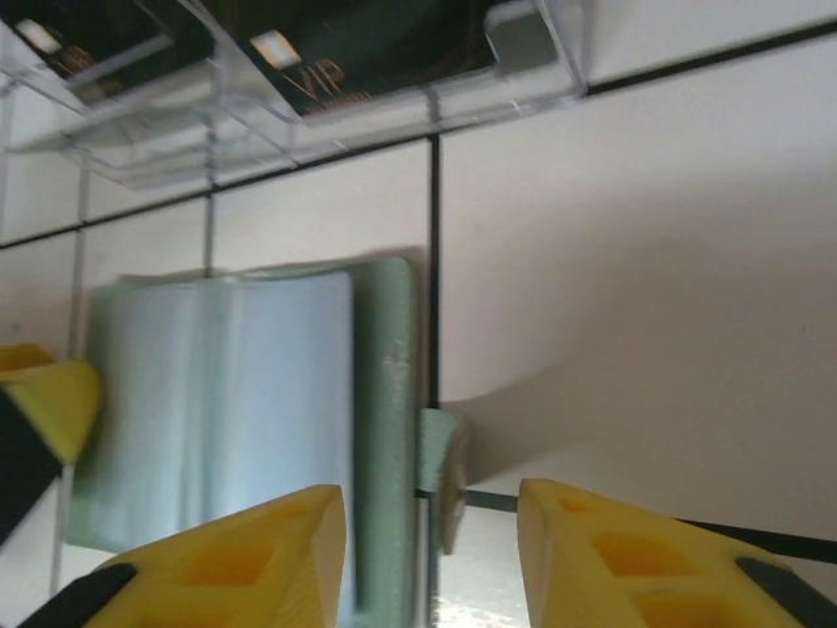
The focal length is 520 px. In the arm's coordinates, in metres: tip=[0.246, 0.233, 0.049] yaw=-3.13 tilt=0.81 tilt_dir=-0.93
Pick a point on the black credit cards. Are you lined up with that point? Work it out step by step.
Black credit cards: at (366, 52)
Where the gripper would land if it went straight down: (514, 480)
Offset right in the image ≈ -0.026 m
Offset up in the image ≈ 0.111 m
Image right, in the arm's axes = (cos(yaw), sin(yaw)) = (cos(-3.13), sin(-3.13)) = (-1.000, -0.012)
Image up, in the arm's axes = (-sin(yaw), cos(yaw)) = (0.012, -1.000)
Move = offset right · image right + offset up · image up = -0.026 · (-1.000, -0.012) + 0.111 · (0.012, -1.000) = (0.027, -0.111) m
New position = tip + move = (0.246, 0.233) + (0.027, -0.111) = (0.273, 0.122) m
Length of the move = √(0.027² + (-0.111)²) = 0.114 m
Lined up (within 0.02 m)? 0.114 ≥ 0.02, so no
